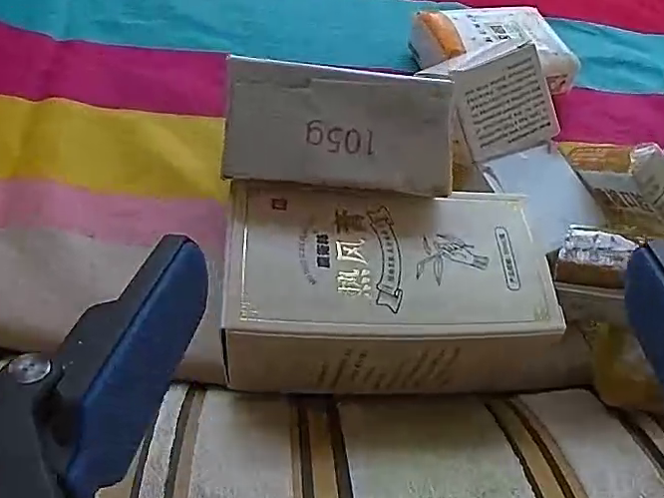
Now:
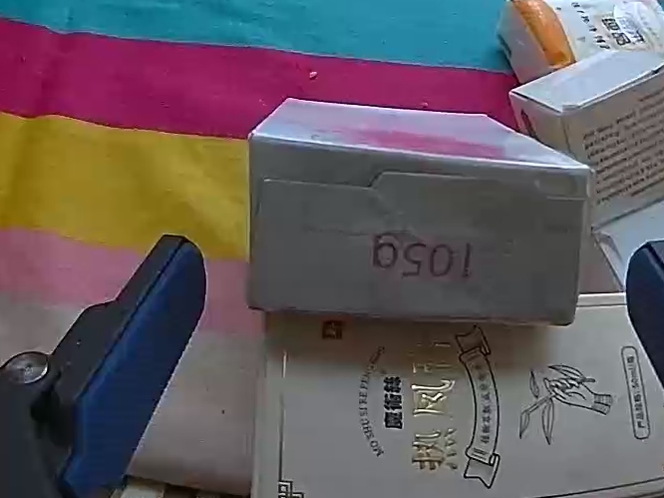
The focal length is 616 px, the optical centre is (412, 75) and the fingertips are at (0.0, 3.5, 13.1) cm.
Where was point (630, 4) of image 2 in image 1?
[516, 15]
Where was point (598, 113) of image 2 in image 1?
[476, 75]
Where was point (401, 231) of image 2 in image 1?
[326, 119]
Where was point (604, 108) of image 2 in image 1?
[480, 71]
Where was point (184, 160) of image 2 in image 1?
[162, 130]
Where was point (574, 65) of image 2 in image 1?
[464, 55]
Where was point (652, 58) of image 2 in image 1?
[523, 43]
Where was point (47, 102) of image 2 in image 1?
[50, 88]
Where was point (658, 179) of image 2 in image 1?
[530, 130]
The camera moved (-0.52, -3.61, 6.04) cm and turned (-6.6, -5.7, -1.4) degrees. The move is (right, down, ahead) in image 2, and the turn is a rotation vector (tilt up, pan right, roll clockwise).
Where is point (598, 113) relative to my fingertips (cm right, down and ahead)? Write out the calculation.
Same point in image 1: (476, 75)
Lens distortion: small
Corrected for the turn = (476, 75) rotated by (6.6, 5.7, 1.4) degrees = (540, 5)
Disparity in y = 5 - 113 = -108 px
Pixels from centre = 5 - 75 = -70 px
Depth = (focal length * move down - pixels from centre * move ahead) / disparity = (616 * (-3.61) - (-70) * 6.04) / (-108) = (-2223.76 - (-422.8)) / (-108) = -1800.96 / (-108) = 16.7 cm
Right of the camera: about 5.2 cm
Down from the camera: about 1.1 cm
From the fingertips = (right, down, depth) - fingertips = (5.2, 1.1, 16.7) - (0.0, 3.5, 13.1) = (5.2, -2.4, 3.6) cm
Between the fingers? no
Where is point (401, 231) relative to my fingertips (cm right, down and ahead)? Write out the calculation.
Same point in image 1: (326, 119)
Lens distortion: small
Corrected for the turn = (326, 119) rotated by (6.6, 5.7, 1.4) degrees = (388, 46)
Disparity in y = 46 - 231 = -185 px
Pixels from centre = 46 - 75 = -29 px
Depth = (focal length * move down - pixels from centre * move ahead) / disparity = (616 * (-3.61) - (-29) * 6.04) / (-185) = (-2223.76 - (-175.16)) / (-185) = -2048.6 / (-185) = 11.1 cm
Right of the camera = (x - centre x) * depth / focal length = (401 - 412) * 11.1 / 616 = -0.2 cm
Down from the camera = (y - centre y) * depth / focal length = (231 - 75) * 11.1 / 616 = 2.8 cm
From the fingertips = (right, down, depth) - fingertips = (-0.2, 2.8, 11.1) - (0.0, 3.5, 13.1) = (-0.2, -0.7, -2.0) cm
Between the fingers? maybe
